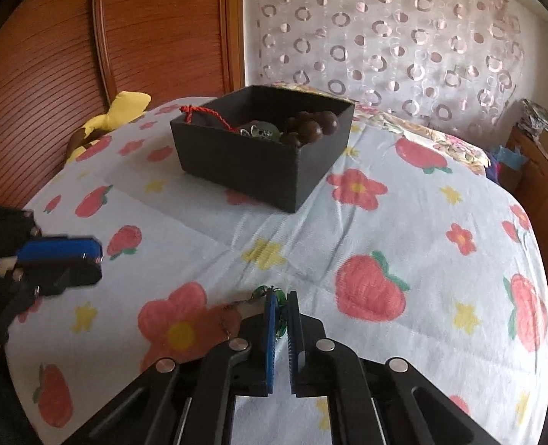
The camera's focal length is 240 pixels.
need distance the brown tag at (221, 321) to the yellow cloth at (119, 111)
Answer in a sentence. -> The brown tag at (221, 321) and the yellow cloth at (119, 111) are 28 inches apart.
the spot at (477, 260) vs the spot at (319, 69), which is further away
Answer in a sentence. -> Of the pair the spot at (477, 260) and the spot at (319, 69), the one farther out is the spot at (319, 69).
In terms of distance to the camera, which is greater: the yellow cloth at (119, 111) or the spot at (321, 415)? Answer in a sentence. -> When the yellow cloth at (119, 111) and the spot at (321, 415) are compared by camera distance, the farther is the yellow cloth at (119, 111).
